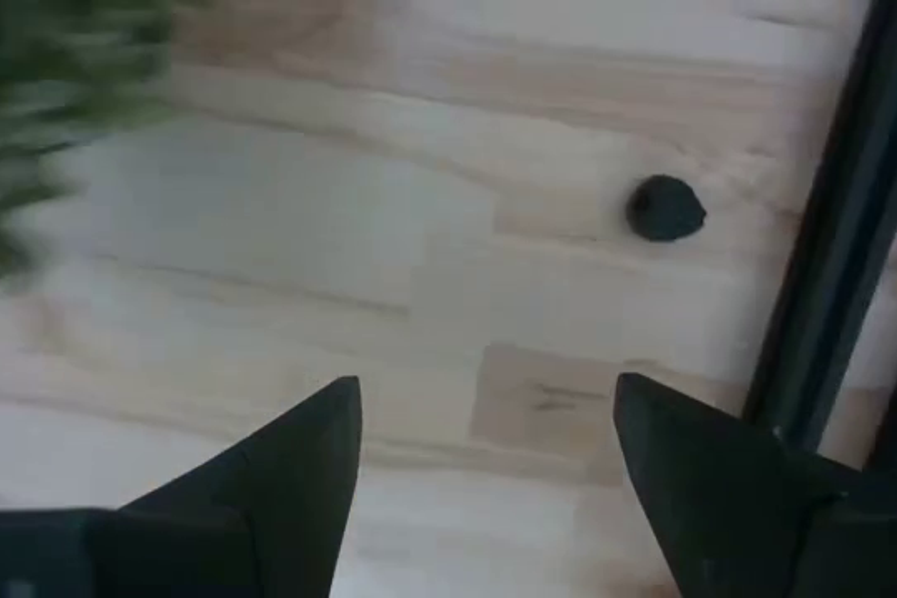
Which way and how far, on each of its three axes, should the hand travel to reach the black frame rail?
0.128 metres right, 0.009 metres up, 0.080 metres forward
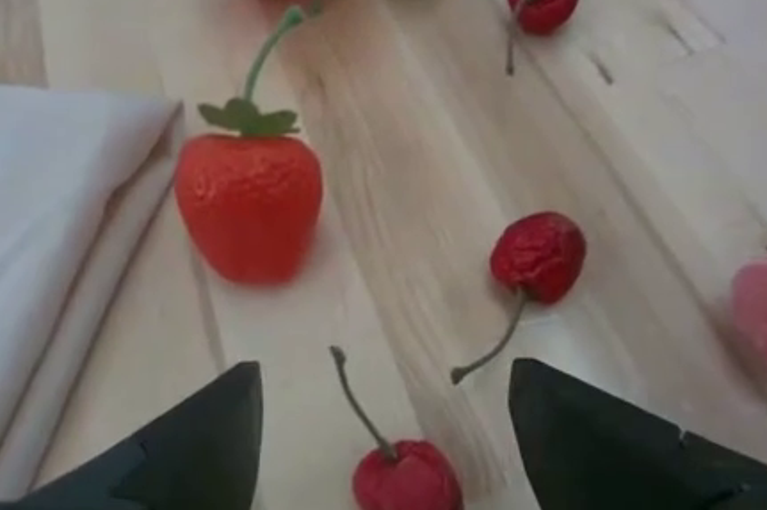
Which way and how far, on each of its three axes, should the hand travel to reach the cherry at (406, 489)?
0.005 metres right, 0.029 metres down, 0.004 metres forward
